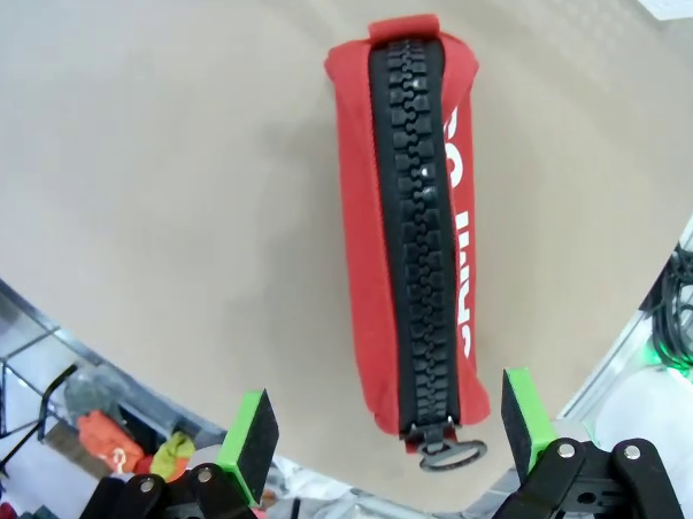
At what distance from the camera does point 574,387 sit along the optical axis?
0.922ft

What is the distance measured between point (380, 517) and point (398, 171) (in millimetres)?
1610

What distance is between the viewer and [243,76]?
23.1 cm

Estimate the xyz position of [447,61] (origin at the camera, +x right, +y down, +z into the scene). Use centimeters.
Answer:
(4.0, -8.0, 15.1)

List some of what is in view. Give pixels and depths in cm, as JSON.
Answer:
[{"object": "pouch", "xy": [418, 241], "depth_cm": 15.6}]

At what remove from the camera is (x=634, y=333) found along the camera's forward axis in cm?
40.6

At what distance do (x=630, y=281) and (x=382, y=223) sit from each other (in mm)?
221

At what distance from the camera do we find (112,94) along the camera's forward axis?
0.765 feet

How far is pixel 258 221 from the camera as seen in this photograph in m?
0.254

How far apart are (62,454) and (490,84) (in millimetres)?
1726

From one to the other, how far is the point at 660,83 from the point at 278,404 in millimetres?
367

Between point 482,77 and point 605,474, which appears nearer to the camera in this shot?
point 605,474

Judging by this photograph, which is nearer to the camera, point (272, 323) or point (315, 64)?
point (315, 64)

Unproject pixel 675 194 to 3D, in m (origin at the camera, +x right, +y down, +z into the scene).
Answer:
(0.243, -0.050, 0.239)

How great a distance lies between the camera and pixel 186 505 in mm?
87

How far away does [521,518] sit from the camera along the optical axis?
68 mm

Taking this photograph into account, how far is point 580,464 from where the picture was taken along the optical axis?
0.265 feet

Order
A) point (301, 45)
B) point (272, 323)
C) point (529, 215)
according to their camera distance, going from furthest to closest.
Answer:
point (272, 323) > point (529, 215) > point (301, 45)
